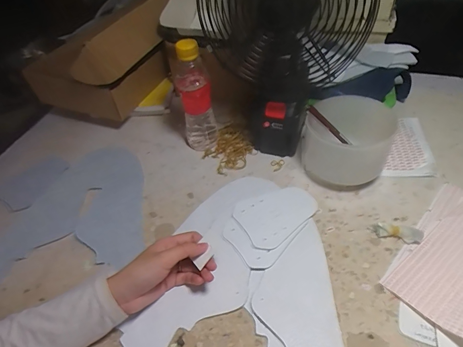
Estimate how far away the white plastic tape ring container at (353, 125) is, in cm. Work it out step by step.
Opposite edges: (301, 139), (393, 139)
Physical size ≈ 14.0 cm
Size in pixels = 393 − 301 = 92 px
Focal length ≈ 310 px
Depth = focal length × physical size ÷ size in pixels = 310 × 14.0 ÷ 92 = 47.2 cm
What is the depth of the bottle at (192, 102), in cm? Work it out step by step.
Opposite edges: (182, 39), (206, 150)
Physical size ≈ 18.8 cm
Size in pixels = √((206 − 182)² + (150 − 39)²) = 114 px
Depth = focal length × physical size ÷ size in pixels = 310 × 18.8 ÷ 114 = 51.1 cm
